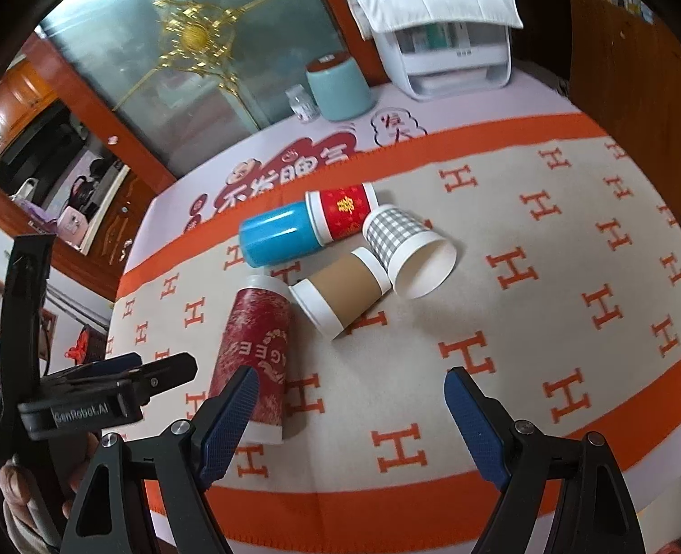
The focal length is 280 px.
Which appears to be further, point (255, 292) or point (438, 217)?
point (438, 217)

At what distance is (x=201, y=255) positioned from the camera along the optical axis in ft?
1.51

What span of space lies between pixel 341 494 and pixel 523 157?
1.627ft

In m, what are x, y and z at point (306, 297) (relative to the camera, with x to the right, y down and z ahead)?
(-0.031, 0.018, 0.249)

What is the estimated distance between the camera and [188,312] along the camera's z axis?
1.330 feet

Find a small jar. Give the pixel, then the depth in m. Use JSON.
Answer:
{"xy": [301, 104], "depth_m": 0.526}

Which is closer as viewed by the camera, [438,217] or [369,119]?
[438,217]

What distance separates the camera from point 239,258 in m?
0.41

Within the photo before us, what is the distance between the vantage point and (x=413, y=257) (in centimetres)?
24.7

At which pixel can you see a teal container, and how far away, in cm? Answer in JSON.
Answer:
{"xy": [339, 91], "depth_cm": 45.1}

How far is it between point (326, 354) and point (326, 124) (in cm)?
47.9

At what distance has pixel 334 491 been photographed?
216mm

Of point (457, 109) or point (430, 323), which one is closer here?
point (430, 323)

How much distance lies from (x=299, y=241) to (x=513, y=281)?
248 mm

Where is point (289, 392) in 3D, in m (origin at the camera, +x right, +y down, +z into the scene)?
(-0.058, 0.126, 0.285)

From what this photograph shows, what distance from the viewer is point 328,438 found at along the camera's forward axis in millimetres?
246

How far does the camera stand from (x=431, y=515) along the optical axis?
0.17 metres

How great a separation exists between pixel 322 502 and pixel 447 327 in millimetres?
224

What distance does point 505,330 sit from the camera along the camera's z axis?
0.24 metres

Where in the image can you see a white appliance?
(452, 48)
